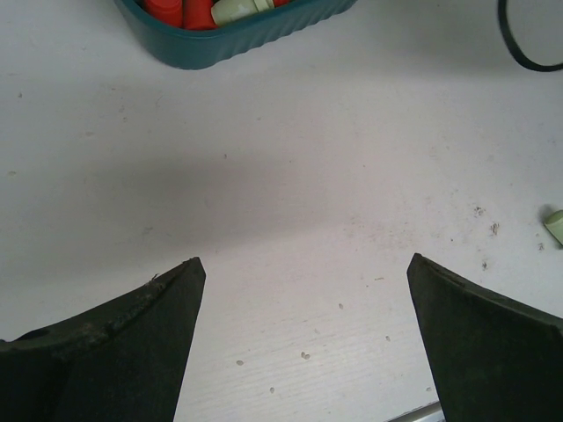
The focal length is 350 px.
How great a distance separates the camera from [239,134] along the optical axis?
28.9 cm

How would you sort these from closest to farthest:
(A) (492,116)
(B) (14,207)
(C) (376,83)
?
(B) (14,207), (C) (376,83), (A) (492,116)

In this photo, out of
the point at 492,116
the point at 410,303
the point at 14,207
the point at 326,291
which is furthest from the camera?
the point at 492,116

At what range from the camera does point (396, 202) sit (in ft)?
1.068

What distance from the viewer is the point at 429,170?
342 mm

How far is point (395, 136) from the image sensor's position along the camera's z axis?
0.336 m

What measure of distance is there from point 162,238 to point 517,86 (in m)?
0.426

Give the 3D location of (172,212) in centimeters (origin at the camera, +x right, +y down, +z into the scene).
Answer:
(-8.4, 0.0, 26.4)

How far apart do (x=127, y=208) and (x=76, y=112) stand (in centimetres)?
8.1

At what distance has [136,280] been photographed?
0.251m

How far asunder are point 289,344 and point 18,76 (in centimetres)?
28.5

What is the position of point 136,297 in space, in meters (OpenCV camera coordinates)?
(-0.039, 0.023, 0.091)

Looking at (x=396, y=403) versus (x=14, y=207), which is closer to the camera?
(x=14, y=207)

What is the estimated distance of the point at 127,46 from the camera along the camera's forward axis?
0.271 m

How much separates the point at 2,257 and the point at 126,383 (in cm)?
21.4

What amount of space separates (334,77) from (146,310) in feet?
0.967

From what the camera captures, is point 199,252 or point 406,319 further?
point 406,319

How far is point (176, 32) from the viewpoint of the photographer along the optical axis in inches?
8.66

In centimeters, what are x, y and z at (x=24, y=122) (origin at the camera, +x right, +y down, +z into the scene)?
(-18.3, -6.4, 24.2)

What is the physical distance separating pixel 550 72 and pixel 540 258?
233 millimetres

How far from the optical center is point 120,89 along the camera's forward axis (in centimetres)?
26.5

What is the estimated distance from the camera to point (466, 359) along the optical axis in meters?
0.096

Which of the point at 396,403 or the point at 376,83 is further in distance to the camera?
the point at 376,83
